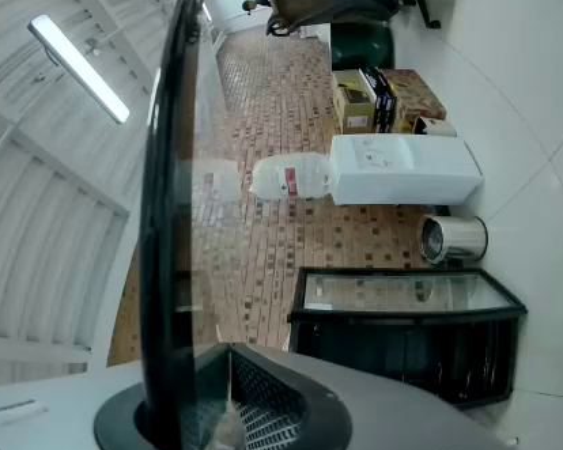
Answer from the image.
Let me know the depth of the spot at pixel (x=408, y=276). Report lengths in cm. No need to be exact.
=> 95 centimeters.
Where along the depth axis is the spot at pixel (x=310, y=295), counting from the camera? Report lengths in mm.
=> 943 millimeters.
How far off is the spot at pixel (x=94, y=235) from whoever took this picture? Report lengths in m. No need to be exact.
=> 1.47 meters.
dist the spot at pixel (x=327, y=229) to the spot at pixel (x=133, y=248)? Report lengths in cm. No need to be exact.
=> 162 centimeters.
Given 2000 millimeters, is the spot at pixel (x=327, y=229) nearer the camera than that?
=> Yes.
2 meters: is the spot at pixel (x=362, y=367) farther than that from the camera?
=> No.
